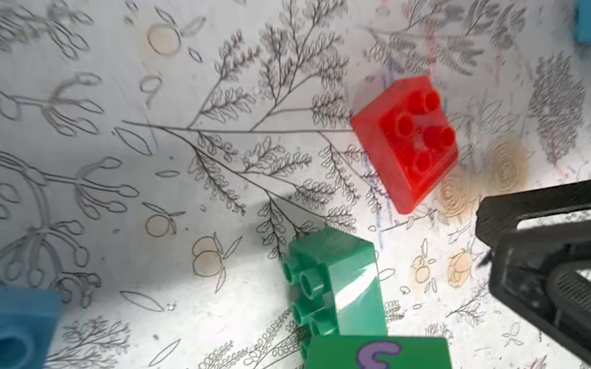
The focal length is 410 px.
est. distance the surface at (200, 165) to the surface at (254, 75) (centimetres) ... 3
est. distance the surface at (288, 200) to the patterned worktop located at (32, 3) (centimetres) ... 9
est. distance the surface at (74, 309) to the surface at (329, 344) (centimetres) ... 8
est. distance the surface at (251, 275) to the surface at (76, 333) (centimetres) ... 5
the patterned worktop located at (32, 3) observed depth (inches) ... 5
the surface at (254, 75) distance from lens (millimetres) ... 150
